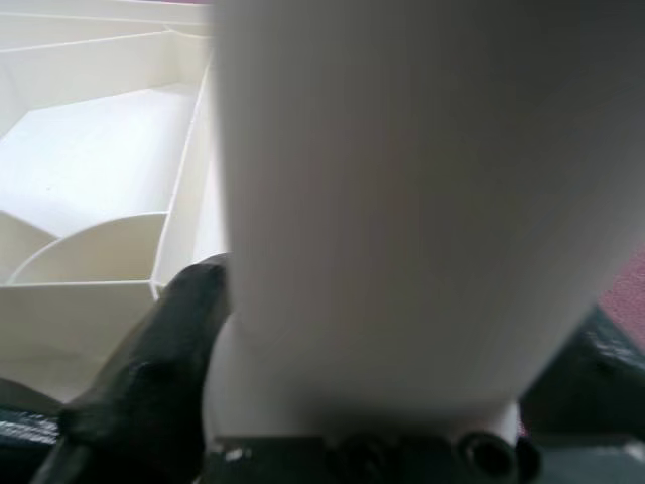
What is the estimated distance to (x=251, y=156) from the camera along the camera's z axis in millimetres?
55

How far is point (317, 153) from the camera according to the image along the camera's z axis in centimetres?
5.0

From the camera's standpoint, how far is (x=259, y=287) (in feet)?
0.211

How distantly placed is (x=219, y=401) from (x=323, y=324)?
2.0cm

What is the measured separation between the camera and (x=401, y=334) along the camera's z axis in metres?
0.061

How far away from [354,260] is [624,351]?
4.7cm

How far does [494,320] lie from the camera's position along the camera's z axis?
6.0 cm

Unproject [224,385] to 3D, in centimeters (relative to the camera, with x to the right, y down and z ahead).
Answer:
(-1.6, 2.3, 6.4)

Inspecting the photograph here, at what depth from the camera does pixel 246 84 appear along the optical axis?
5.0cm

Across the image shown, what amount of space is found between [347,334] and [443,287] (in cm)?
1.6

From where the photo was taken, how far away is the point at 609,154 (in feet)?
0.157

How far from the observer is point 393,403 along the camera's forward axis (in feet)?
0.224

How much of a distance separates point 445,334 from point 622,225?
1.11 inches

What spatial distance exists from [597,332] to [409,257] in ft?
0.129

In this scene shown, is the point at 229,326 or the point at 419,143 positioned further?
the point at 229,326

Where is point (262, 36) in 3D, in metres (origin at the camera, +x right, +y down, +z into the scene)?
(-0.007, -0.023, 0.047)

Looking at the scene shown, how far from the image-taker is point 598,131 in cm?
4.6

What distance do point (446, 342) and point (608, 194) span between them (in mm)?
30

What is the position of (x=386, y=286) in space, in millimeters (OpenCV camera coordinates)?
(9, 7, 57)

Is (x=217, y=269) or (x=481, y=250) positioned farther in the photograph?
(x=217, y=269)

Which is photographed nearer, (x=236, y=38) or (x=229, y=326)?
(x=236, y=38)
